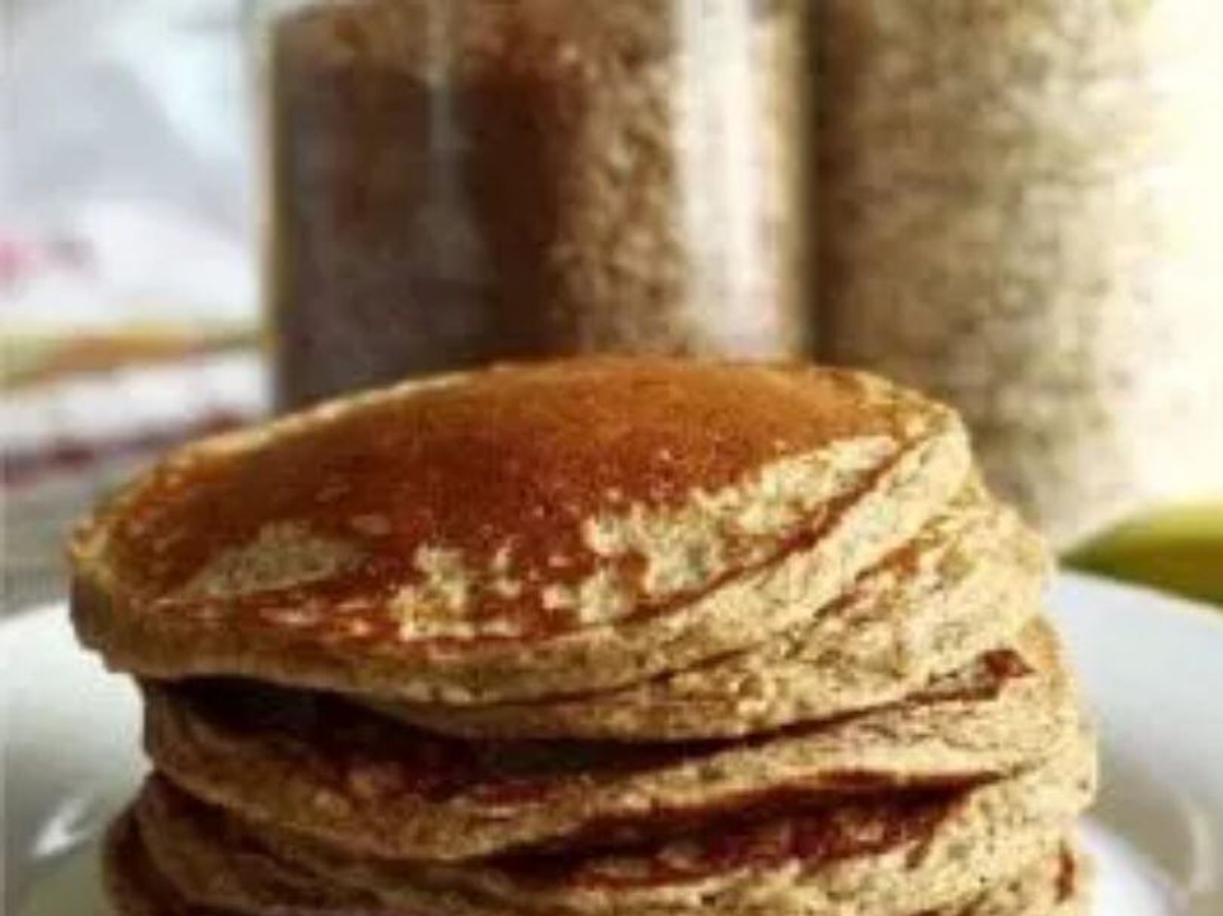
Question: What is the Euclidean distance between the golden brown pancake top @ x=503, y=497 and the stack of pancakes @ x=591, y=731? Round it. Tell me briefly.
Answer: I'd say 0.04m.

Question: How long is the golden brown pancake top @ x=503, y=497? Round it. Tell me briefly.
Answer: Best guess, 0.10m.

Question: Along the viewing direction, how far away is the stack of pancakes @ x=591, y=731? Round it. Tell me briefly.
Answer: 0.64m from the camera.

